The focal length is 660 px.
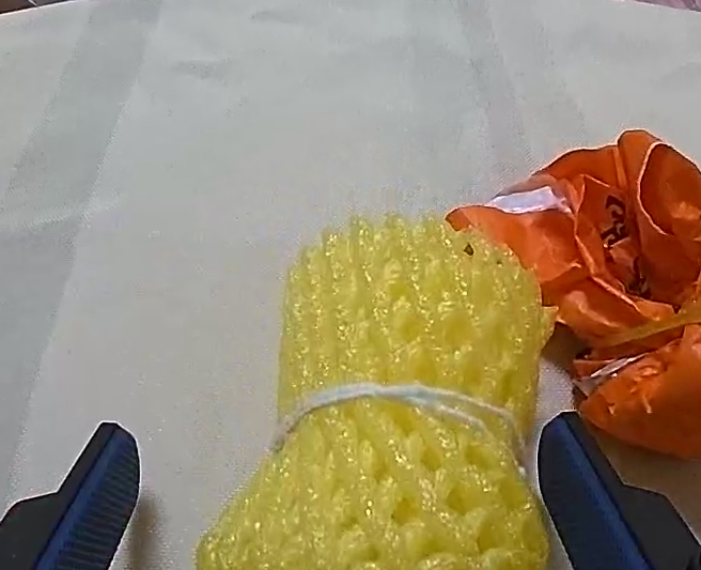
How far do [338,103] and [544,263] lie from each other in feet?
0.301

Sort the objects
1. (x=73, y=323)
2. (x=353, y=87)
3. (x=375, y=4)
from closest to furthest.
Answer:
(x=73, y=323) → (x=353, y=87) → (x=375, y=4)

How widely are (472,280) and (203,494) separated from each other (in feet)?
0.223

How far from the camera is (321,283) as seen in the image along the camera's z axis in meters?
0.108

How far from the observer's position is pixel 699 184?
122 millimetres

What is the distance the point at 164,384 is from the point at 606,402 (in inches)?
3.69

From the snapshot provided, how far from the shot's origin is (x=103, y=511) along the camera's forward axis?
97 mm

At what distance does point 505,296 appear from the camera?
10.5 centimetres

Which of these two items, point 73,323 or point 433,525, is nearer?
point 433,525

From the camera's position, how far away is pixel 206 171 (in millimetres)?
180

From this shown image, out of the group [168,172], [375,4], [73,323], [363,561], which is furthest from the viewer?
[375,4]

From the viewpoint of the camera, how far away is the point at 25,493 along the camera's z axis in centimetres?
12.1

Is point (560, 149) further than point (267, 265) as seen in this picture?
Yes

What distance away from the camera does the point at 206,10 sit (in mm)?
231

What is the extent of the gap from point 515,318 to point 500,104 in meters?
0.117

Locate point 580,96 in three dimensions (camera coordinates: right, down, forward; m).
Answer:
(0.078, -0.063, 0.206)

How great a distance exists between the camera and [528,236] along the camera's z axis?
143 mm

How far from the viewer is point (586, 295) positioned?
0.134 m

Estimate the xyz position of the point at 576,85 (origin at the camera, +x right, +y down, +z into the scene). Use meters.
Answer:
(0.079, -0.069, 0.210)

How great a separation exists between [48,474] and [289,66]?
149mm

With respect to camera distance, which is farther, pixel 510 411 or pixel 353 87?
pixel 353 87

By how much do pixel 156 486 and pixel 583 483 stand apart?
0.269ft

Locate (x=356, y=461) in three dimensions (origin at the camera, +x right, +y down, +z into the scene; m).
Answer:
(0.001, 0.024, 0.087)
